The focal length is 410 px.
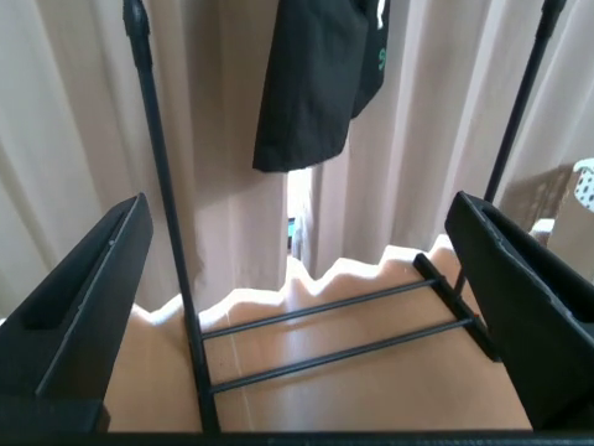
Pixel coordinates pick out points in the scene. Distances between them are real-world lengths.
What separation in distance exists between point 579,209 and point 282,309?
0.862 meters

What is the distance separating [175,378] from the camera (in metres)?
1.005

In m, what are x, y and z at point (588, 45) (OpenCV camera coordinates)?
(0.749, -0.458, 1.079)

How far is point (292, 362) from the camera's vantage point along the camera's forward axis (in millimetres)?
1048

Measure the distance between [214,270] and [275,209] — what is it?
0.766 feet

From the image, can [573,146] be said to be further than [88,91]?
Yes

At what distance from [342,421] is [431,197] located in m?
0.677

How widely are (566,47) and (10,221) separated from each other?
4.729 ft

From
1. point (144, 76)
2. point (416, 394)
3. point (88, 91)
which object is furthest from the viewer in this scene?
point (416, 394)

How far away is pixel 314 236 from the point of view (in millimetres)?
1135

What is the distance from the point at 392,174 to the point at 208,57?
587mm

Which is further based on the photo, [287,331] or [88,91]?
[287,331]

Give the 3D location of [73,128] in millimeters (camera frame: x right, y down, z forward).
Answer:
(-477, -203, 833)

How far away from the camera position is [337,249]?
49.56 inches

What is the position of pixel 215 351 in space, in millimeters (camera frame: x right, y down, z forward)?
(-217, 340, 1066)

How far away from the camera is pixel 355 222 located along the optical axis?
1218 millimetres

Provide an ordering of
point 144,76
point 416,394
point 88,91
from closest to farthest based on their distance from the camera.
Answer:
1. point 144,76
2. point 88,91
3. point 416,394

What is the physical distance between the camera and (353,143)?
106.3cm

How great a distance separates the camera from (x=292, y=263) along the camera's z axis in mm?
1266

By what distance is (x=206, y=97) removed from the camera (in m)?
0.823

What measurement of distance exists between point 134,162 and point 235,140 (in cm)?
23.3

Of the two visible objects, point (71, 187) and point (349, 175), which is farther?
point (349, 175)

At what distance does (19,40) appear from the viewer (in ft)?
2.316
